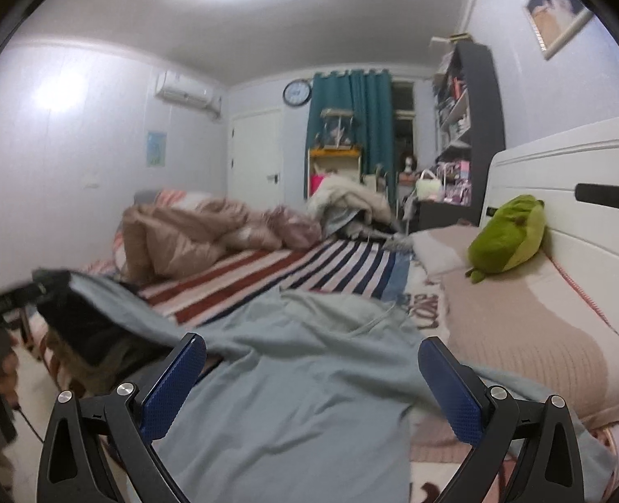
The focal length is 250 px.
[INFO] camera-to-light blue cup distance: light blue cup not visible
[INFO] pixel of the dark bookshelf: (x=480, y=122)
